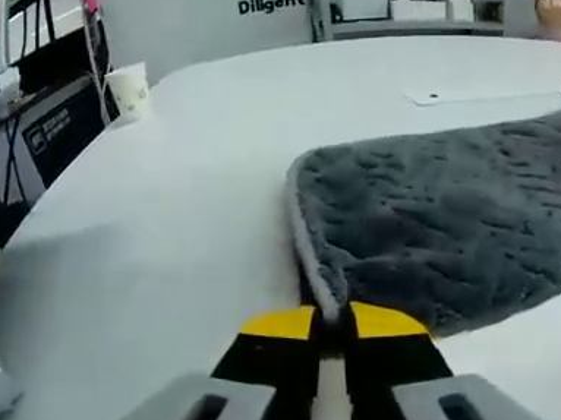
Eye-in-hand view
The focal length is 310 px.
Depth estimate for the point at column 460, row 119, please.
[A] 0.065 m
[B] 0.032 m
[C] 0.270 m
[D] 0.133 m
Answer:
C
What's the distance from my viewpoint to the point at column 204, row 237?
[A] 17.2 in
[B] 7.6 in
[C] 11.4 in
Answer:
B
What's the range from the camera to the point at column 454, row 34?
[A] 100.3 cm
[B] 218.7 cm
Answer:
B
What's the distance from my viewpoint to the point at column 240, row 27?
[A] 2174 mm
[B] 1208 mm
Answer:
A
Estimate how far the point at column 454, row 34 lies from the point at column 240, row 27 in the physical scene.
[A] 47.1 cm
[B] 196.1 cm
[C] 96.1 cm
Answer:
B
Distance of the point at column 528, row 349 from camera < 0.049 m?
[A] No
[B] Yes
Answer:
A
